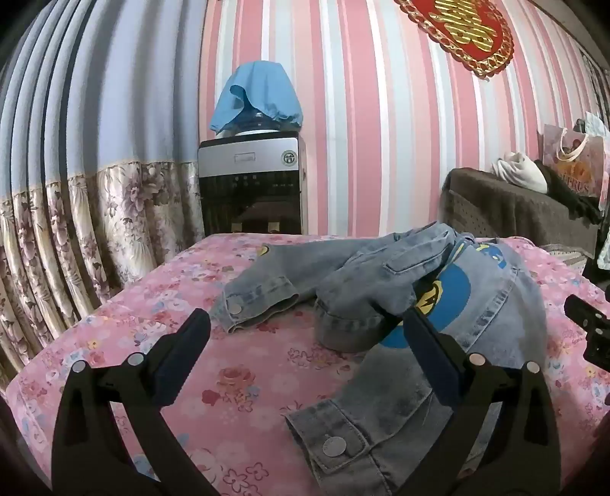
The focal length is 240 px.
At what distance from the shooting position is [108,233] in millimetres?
468

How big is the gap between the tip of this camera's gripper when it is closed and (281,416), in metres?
0.11

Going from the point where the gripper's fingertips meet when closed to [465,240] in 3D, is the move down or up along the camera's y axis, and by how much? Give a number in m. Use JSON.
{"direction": "up", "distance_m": 0.040}

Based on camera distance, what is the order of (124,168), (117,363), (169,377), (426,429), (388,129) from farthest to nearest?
1. (388,129)
2. (124,168)
3. (117,363)
4. (426,429)
5. (169,377)

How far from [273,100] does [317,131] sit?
0.29m

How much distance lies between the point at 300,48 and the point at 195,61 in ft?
1.69

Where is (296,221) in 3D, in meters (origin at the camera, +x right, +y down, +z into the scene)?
(-0.027, -0.076, 0.775)

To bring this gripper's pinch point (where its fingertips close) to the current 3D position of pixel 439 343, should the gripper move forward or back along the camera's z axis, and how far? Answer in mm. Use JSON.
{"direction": "back", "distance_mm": 55}

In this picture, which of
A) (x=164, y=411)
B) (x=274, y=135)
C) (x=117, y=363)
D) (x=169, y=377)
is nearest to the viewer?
(x=169, y=377)

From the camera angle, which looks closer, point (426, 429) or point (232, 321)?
point (426, 429)

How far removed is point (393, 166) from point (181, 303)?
3.146 ft

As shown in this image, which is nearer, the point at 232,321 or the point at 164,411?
the point at 164,411

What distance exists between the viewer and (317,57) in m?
0.81

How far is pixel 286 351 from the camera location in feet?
0.76

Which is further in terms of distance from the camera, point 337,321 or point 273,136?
point 273,136

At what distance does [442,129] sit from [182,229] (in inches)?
46.75

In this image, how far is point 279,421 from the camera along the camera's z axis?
0.484 ft

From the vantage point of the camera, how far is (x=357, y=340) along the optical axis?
0.21 meters

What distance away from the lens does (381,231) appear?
1054mm

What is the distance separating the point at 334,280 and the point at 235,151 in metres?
0.62

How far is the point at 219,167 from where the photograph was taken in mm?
707

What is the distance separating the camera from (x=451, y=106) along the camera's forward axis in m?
0.80

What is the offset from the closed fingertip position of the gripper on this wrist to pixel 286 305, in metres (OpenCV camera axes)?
(-0.024, 0.043, 0.162)

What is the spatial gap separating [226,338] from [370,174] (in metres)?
0.92

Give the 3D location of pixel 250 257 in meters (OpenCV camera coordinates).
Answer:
(-0.115, 0.026, 0.490)

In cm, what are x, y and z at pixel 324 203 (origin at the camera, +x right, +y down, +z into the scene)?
(8.9, -18.3, 104.3)

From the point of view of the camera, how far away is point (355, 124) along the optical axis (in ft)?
2.98
